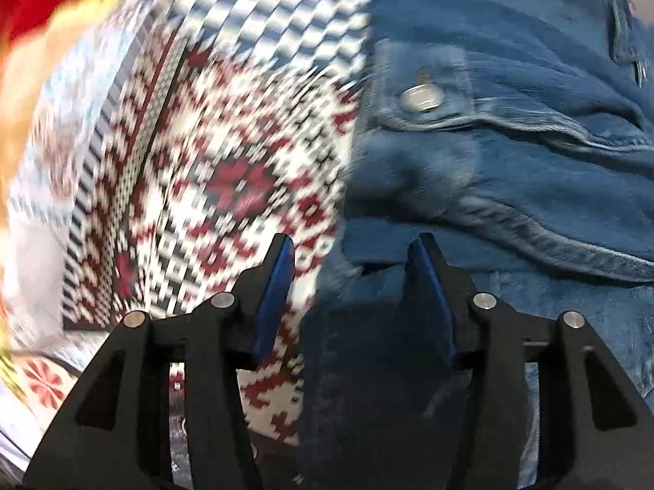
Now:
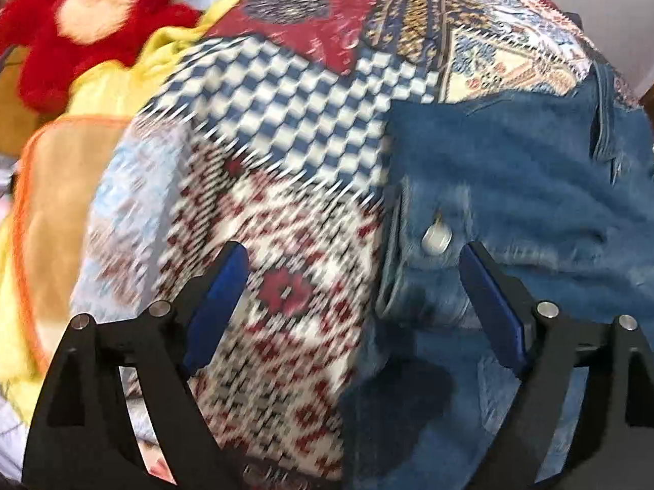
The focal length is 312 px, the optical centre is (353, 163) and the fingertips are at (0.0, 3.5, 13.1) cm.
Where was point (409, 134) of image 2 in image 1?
[389, 7]
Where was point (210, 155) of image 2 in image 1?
[170, 46]
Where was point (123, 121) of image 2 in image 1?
[88, 25]
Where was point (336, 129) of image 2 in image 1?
[313, 21]
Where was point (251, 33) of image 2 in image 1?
out of view
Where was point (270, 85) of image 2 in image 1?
out of view
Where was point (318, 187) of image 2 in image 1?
[289, 74]
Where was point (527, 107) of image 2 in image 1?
out of view
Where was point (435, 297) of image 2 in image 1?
[422, 160]
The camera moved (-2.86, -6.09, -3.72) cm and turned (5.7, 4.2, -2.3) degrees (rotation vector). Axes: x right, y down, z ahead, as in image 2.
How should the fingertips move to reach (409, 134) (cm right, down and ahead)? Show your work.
Same point in image 1: (389, 7)
Lens distortion: too large to triangulate
Depth ≈ 23.8 cm
Right of the camera = (x - centre x) · depth / focal length = (409 - 353) · 23.8 / 312 = 4.3 cm
Down from the camera = (y - centre y) · depth / focal length = (134 - 163) · 23.8 / 312 = -2.2 cm
From the fingertips = (right, down, depth) - fingertips = (4.3, -2.2, 23.8) - (0.0, 3.5, 13.1) = (4.3, -5.7, 10.7) cm
Would the fingertips close on that exact spot? no
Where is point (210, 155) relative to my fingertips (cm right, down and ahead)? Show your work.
Same point in image 1: (170, 46)
Lens distortion: too large to triangulate
Depth ≈ 20.2 cm
Right of the camera ≈ -10.1 cm
Down from the camera ≈ -0.5 cm
From the fingertips = (right, down, depth) - fingertips = (-10.1, -0.5, 20.2) - (0.0, 3.5, 13.1) = (-10.1, -4.0, 7.1) cm
Would the fingertips close on that exact spot? no
